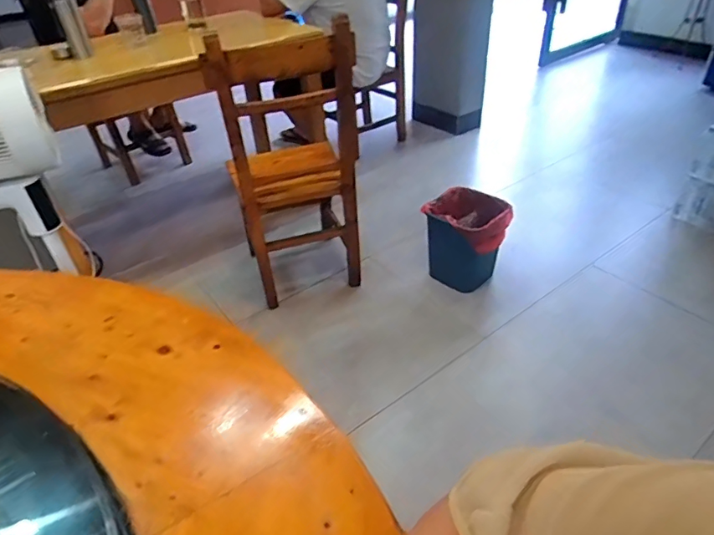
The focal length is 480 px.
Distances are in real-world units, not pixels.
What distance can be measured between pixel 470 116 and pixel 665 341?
162.7 centimetres

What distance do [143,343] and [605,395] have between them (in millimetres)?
1354

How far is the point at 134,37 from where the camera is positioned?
1668 millimetres

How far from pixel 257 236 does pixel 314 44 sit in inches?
22.78

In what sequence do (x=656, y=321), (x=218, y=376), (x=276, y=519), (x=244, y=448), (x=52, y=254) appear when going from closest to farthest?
(x=276, y=519)
(x=244, y=448)
(x=218, y=376)
(x=52, y=254)
(x=656, y=321)

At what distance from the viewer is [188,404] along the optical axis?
0.526 m

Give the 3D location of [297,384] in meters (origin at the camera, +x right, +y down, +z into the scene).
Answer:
(-0.066, 0.130, 0.532)

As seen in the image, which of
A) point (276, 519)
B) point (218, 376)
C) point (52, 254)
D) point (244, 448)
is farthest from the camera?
point (52, 254)

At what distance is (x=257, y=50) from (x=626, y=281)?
141.5cm

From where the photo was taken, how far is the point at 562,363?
1.531 metres

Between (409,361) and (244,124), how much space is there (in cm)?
142.3

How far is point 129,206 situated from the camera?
2.280m

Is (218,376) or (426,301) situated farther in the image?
(426,301)

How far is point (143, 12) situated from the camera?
5.898 feet

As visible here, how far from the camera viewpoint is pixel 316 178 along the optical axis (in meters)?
1.498

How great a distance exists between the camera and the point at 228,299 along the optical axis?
1.752 metres

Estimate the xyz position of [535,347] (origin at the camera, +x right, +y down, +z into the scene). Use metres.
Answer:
(0.579, 0.259, 1.564)

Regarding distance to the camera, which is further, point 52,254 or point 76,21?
point 76,21

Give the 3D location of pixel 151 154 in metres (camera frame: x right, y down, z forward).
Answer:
(-1.009, -0.556, 2.357)

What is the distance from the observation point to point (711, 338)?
1.479m

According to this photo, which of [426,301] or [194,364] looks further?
[426,301]

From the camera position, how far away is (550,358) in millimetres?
1548

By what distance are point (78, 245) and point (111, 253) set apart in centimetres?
70.3
